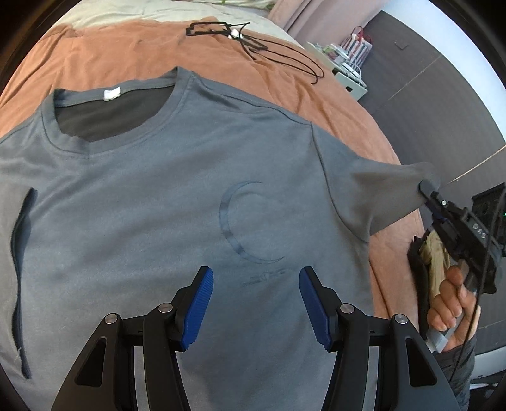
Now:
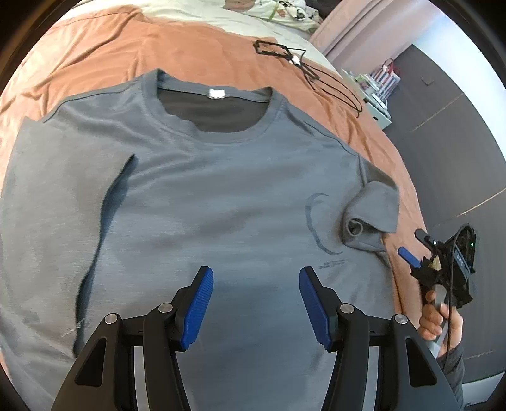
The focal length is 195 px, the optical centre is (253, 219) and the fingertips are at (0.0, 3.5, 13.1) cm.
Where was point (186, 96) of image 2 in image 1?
[83, 107]
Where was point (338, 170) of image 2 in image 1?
[279, 146]
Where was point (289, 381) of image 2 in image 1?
out of view
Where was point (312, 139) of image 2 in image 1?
[237, 114]
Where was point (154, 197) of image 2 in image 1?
[49, 228]
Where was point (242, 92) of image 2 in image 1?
[145, 82]
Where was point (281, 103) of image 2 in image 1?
[189, 81]
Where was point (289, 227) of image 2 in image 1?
[195, 235]
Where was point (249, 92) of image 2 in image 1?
[155, 79]
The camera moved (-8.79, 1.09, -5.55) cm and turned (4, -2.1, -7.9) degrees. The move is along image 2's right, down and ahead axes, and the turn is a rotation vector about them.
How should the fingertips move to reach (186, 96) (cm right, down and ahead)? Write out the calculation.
Match in image 1: (83, 107)
Lens distortion: too large to triangulate
Depth: about 20.0 cm
Right of the camera: about -8.5 cm
Down from the camera: about -15.5 cm
Offset = (right, down, depth) - fingertips = (-8.5, -15.5, 20.0) - (0.0, 3.5, 13.1) = (-8.5, -19.0, 6.9) cm
If I closed now, would that point be between the fingertips? no
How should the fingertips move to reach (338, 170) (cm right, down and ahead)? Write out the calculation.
Match in image 1: (279, 146)
Lens distortion: too large to triangulate
Depth: about 29.1 cm
Right of the camera: about 13.8 cm
Down from the camera: about -8.0 cm
Offset = (right, down, depth) - fingertips = (13.8, -8.0, 29.1) - (0.0, 3.5, 13.1) = (13.8, -11.5, 16.0) cm
If I closed now, would that point be between the fingertips? no
